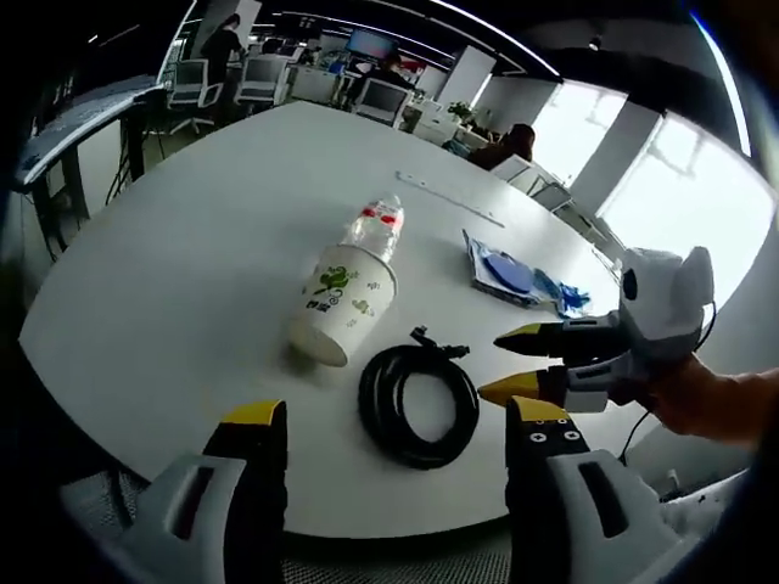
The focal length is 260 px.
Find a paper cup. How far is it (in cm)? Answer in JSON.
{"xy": [349, 288], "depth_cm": 18.1}
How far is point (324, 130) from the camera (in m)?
0.59
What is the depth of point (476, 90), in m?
4.16
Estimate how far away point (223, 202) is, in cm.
26.4
